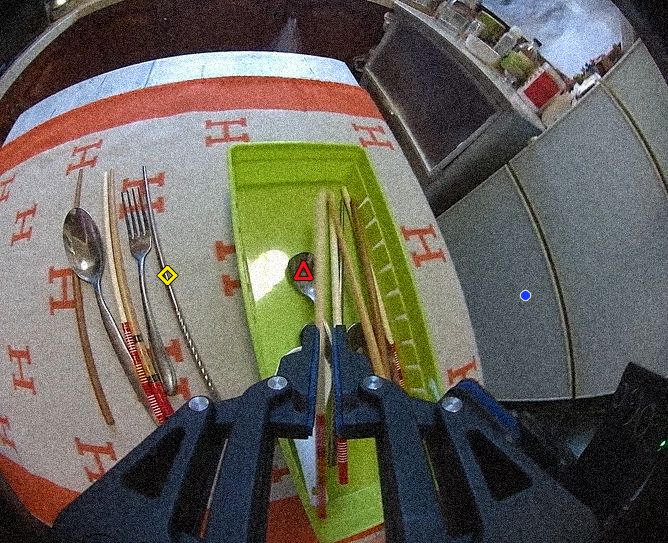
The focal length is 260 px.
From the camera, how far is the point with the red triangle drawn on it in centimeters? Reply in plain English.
Close to 18.8 centimetres.

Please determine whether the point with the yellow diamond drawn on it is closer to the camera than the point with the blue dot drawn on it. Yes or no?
Yes

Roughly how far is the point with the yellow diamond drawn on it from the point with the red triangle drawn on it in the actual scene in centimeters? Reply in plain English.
About 10.5 centimetres apart.

